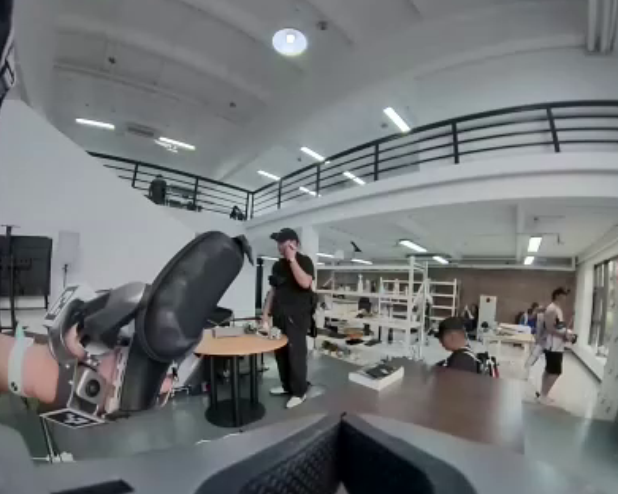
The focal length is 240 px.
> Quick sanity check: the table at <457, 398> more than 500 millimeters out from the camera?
Yes.
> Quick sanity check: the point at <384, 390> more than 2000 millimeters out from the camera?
No.
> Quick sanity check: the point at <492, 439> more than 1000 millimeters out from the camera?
No.
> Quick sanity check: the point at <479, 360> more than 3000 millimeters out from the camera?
No.
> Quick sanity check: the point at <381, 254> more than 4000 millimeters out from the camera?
Yes.
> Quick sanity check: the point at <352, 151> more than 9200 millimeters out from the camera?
No.
